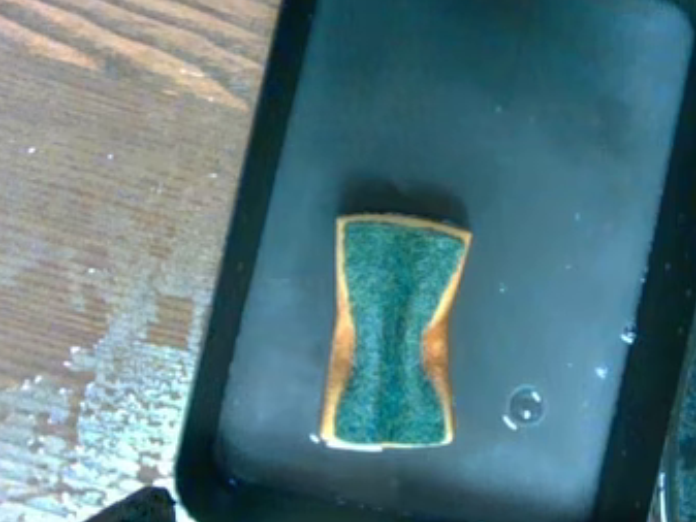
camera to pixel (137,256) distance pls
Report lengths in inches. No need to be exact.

11 inches

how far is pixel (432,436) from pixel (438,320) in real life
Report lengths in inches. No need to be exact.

2 inches

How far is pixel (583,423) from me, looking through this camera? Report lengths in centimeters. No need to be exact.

29 centimeters

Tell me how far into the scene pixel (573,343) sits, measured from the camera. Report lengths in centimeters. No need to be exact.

30 centimeters

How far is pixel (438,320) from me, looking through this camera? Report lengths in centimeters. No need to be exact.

27 centimeters

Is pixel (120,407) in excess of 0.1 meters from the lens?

Yep

